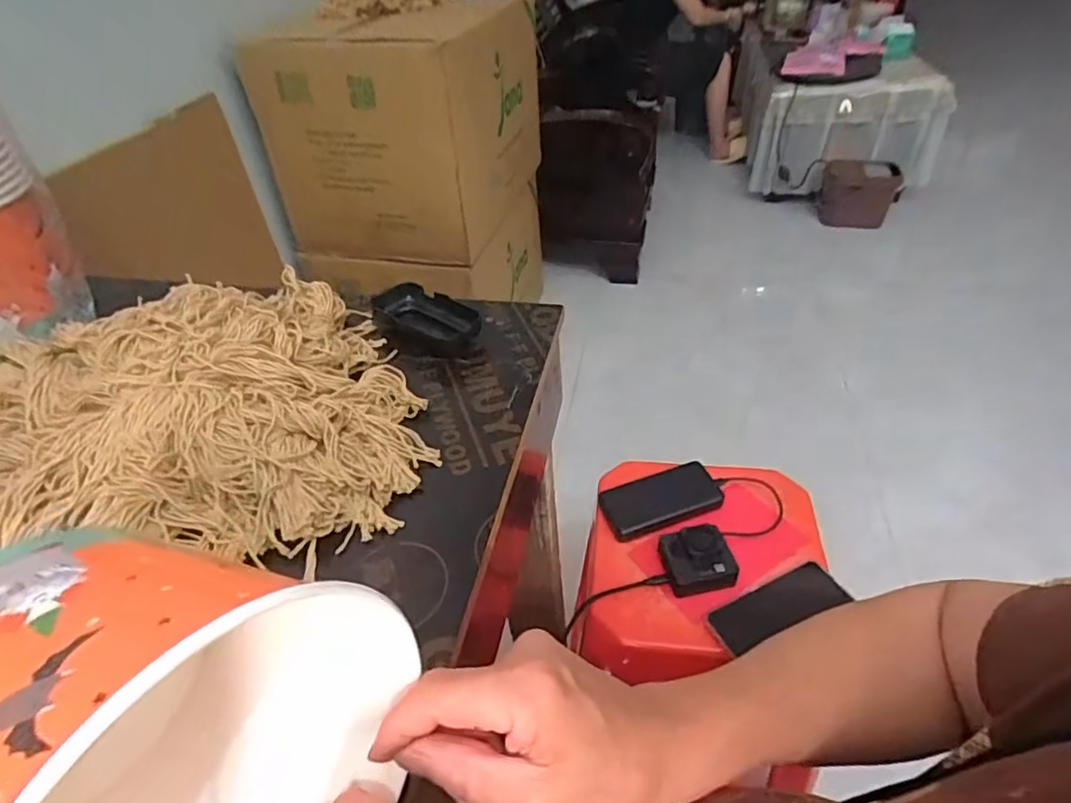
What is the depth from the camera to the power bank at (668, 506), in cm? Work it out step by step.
Opposite edges: (607, 522), (718, 481)
True size across the line of sight ≈ 15.8 cm
Apparent size = sqrt((718 - 607)^2 + (522 - 481)^2) = 118 px
Focal length ≈ 600 px
Distance = focal length * true size / apparent size = 600 * 15.8 / 118 = 80.3 cm
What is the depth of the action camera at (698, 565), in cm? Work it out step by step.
Opposite edges: (664, 572), (731, 550)
True size across the line of sight ≈ 8.3 cm
Apparent size = sqrt((731 - 664)^2 + (572 - 550)^2) = 71 px
Distance = focal length * true size / apparent size = 600 * 8.3 / 71 = 70.1 cm
